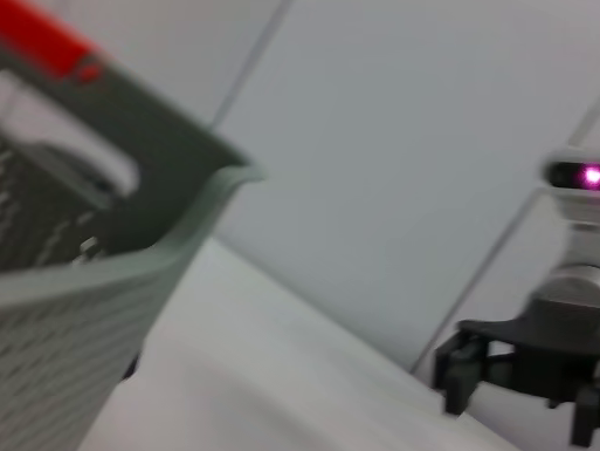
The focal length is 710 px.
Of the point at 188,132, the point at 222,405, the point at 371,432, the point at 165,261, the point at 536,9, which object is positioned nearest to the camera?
the point at 165,261

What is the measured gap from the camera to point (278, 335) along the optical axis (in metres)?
0.74

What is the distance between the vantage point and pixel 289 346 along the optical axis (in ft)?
2.40

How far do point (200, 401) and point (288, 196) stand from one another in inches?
16.08

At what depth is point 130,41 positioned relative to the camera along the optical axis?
76.3cm

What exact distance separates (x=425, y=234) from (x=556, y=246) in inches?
5.75

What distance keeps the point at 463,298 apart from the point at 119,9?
1.656ft

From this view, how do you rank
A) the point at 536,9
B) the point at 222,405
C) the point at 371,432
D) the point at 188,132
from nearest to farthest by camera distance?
1. the point at 188,132
2. the point at 222,405
3. the point at 371,432
4. the point at 536,9

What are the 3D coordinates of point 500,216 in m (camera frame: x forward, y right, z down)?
(0.837, 0.232, -0.011)

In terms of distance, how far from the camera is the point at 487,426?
0.86m

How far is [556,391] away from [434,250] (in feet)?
1.35

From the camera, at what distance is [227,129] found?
90.7 centimetres

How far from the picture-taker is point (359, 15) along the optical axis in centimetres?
85.1

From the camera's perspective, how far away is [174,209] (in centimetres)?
35.1

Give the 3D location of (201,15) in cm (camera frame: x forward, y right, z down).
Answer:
(82.1, -11.3, -24.1)

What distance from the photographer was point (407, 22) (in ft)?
2.75

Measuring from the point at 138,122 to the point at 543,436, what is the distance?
68.2 centimetres

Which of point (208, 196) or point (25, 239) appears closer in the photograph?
point (208, 196)

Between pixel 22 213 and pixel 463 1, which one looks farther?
pixel 463 1

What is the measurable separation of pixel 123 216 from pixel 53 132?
34.0 centimetres

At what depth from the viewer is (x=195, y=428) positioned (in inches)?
19.37

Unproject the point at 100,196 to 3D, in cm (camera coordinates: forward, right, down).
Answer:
(38.2, -10.8, -1.6)

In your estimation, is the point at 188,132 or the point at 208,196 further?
the point at 188,132
